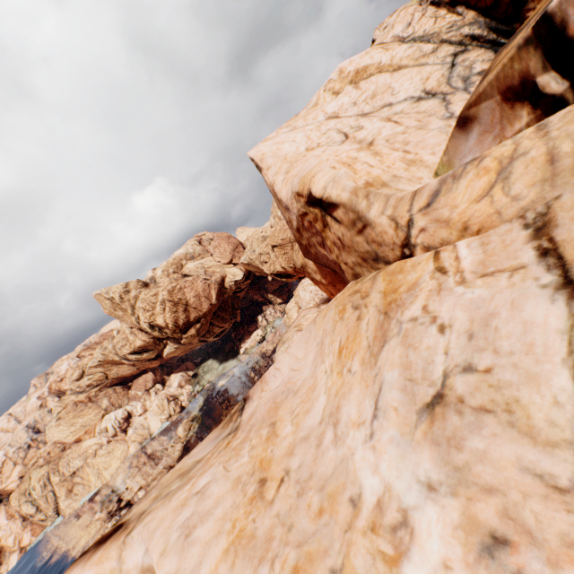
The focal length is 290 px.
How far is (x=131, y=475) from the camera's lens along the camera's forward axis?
75.1m

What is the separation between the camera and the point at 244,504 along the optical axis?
6.10 m

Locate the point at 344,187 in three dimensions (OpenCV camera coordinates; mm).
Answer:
(1812, -3105, 8992)

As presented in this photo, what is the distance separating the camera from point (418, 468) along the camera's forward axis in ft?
13.7

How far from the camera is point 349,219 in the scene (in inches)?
354

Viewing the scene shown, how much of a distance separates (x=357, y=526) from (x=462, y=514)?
154 centimetres

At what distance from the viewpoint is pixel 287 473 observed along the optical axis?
6117mm

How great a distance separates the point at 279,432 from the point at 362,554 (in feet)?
11.3

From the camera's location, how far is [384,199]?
26.2ft

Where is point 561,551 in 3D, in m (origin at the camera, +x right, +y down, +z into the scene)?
(3.02, 2.90, 3.15)

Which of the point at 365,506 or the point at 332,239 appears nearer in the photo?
the point at 365,506

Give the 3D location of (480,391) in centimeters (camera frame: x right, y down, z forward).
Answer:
(271, 146, 402)

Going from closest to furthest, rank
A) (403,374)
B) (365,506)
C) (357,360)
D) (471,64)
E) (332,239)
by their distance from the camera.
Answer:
(365,506) → (403,374) → (357,360) → (332,239) → (471,64)

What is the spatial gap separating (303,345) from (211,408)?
251 feet

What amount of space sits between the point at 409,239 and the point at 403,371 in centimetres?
365

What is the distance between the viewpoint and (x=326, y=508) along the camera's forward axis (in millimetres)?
5027

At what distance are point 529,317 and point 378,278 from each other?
4.55m

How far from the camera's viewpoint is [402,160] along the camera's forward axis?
1034 centimetres

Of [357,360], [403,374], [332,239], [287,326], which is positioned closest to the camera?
[403,374]

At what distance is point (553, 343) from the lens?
3545 millimetres

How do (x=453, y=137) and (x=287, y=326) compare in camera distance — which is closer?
(x=453, y=137)

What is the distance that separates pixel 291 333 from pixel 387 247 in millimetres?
19030

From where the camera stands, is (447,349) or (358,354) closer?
(447,349)
